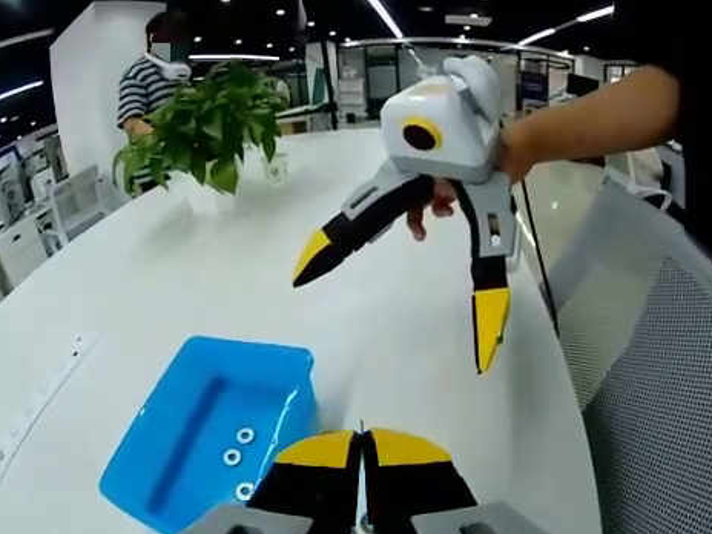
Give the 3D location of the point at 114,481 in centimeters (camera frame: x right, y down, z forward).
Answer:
(-17.1, 14.6, 14.1)

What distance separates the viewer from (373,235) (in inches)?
9.62

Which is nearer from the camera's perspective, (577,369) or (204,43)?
(577,369)

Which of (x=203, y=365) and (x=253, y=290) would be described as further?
(x=253, y=290)

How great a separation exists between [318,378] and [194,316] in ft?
0.647

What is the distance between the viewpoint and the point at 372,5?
3943 millimetres

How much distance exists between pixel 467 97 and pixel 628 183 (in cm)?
215.5

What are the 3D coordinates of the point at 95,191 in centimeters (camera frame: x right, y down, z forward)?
(-200.2, -61.8, 185.9)

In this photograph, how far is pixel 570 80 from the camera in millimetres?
3630

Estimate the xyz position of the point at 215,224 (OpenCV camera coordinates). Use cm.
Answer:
(-29.4, -9.1, 63.3)

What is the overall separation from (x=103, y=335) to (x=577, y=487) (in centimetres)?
55.8

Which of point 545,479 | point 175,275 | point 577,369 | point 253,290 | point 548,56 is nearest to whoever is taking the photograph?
point 545,479

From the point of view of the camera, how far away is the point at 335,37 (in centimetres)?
508.0

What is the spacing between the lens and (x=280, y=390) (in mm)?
263

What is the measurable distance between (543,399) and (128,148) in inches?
31.43

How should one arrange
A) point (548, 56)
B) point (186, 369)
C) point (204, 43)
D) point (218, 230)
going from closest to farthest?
1. point (186, 369)
2. point (218, 230)
3. point (204, 43)
4. point (548, 56)

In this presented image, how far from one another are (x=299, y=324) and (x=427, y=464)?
0.931ft

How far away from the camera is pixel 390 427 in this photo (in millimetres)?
232

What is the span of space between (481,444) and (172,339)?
34.4 centimetres

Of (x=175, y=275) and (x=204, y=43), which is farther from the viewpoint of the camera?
(x=204, y=43)

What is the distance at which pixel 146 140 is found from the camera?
53.1 cm

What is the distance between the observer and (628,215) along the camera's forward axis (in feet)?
0.835

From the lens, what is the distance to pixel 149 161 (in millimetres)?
555
